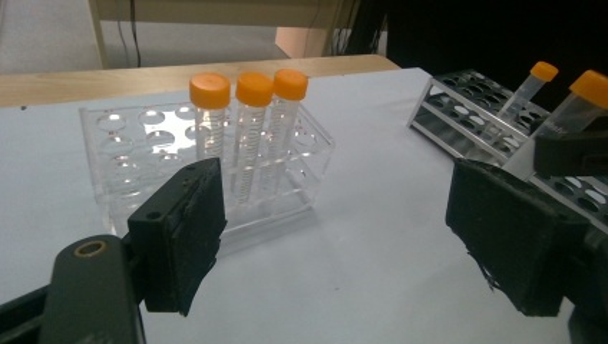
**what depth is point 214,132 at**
17.4 centimeters

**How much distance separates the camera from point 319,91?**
44.3 centimeters

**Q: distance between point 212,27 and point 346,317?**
248.4 centimeters

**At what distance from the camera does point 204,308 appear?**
19.4 centimeters

